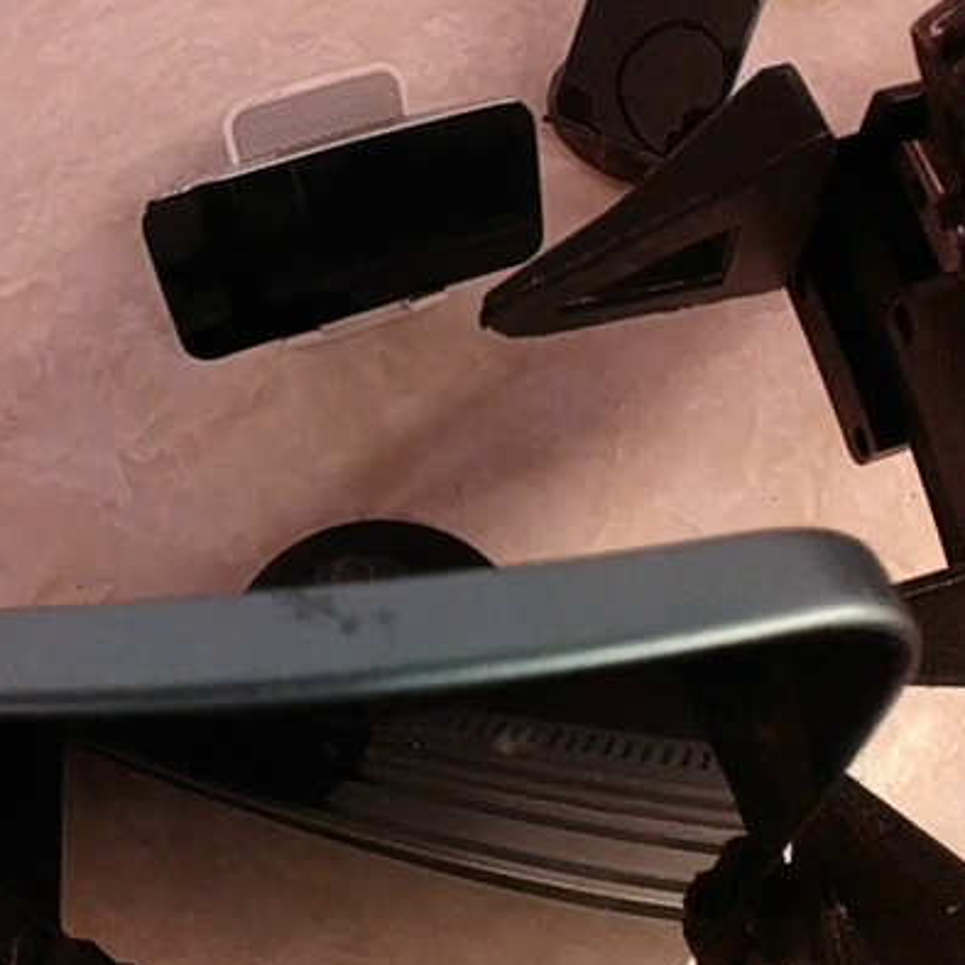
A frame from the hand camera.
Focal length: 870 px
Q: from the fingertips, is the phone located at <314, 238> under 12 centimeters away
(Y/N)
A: N
